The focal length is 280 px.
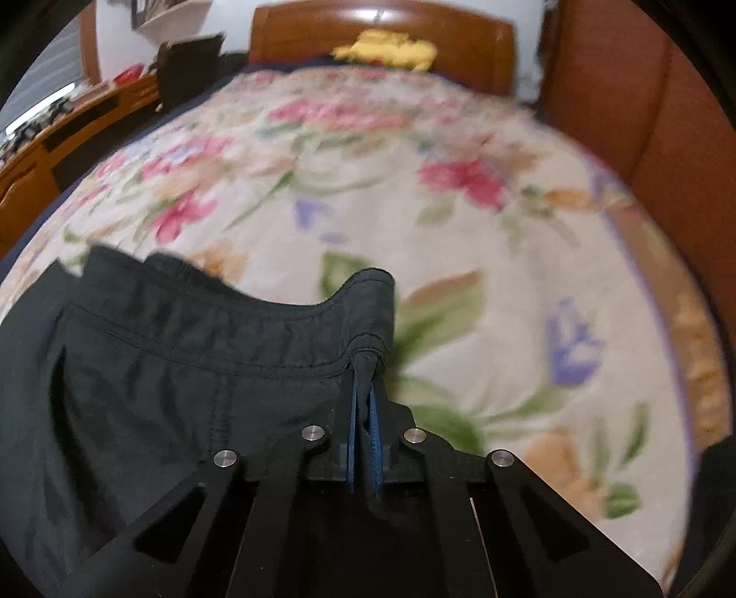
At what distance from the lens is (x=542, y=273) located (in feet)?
0.797

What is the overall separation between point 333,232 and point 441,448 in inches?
9.19

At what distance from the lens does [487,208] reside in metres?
0.304

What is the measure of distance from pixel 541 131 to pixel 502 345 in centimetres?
66.4

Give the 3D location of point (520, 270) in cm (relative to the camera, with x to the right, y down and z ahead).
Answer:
(15.6, -3.3, 24.2)

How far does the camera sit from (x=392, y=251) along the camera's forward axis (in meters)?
0.255

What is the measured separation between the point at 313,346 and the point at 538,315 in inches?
7.45

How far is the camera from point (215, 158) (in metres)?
0.396

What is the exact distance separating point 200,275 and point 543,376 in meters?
0.281

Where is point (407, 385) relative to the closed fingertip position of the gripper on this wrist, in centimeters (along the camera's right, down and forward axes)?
(3.0, 1.5, 4.6)

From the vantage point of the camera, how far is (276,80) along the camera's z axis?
3.019ft

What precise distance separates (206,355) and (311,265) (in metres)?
0.117

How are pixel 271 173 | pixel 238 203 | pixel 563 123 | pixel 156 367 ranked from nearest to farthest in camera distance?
pixel 156 367 → pixel 238 203 → pixel 271 173 → pixel 563 123

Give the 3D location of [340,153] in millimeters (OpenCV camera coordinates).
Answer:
(-30, -229, 387)

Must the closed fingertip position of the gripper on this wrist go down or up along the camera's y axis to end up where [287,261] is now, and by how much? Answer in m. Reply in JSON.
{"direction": "up", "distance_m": 0.075}

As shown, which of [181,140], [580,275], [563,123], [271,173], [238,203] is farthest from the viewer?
[563,123]

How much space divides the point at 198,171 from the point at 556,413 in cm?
54.3

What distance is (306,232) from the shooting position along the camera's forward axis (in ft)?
0.887

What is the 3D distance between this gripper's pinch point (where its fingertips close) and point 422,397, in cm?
5.9

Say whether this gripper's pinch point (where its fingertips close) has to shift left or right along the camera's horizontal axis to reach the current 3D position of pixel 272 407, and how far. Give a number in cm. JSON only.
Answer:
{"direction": "left", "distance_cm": 5.4}

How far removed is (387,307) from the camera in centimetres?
16.2

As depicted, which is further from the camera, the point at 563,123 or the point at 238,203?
the point at 563,123

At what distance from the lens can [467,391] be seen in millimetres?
170

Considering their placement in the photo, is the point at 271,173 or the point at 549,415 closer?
the point at 549,415

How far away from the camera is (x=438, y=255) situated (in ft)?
0.821

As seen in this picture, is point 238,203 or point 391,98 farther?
point 391,98

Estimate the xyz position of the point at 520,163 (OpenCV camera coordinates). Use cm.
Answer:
(29.2, -25.7, 40.8)
